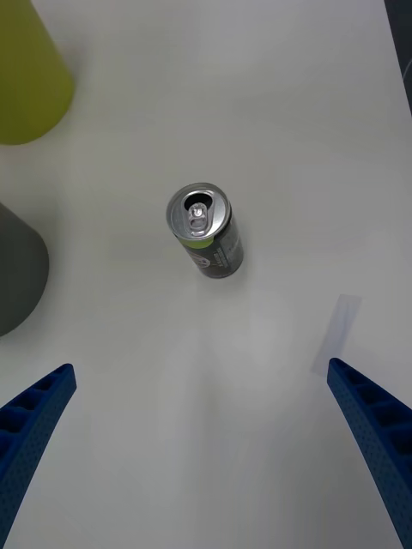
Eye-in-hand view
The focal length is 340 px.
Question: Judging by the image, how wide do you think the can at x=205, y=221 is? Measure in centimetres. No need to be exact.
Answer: 5 centimetres

